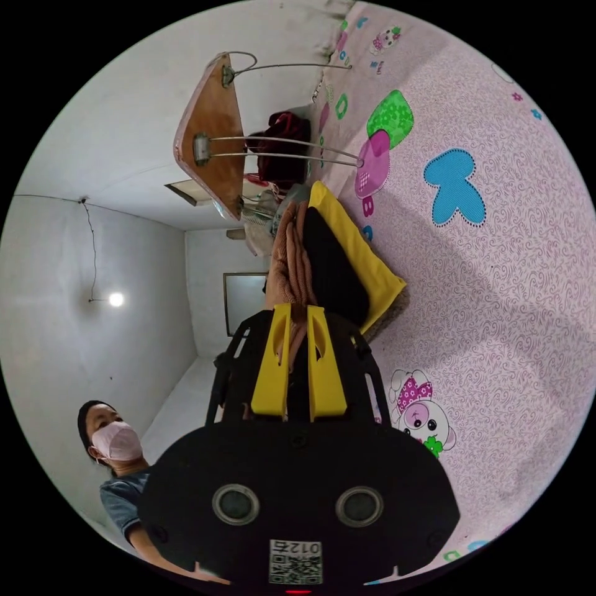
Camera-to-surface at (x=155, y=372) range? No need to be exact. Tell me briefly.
Roughly 125 inches.
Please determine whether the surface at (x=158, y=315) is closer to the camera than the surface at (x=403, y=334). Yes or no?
no
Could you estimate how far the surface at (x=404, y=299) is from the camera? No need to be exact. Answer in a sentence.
I'd estimate 11 inches.
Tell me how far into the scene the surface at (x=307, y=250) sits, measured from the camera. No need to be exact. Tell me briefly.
Looks like 12 inches.
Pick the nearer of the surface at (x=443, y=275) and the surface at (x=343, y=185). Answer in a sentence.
That would be the surface at (x=443, y=275).
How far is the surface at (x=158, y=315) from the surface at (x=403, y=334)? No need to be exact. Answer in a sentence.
I'd say 188 inches.
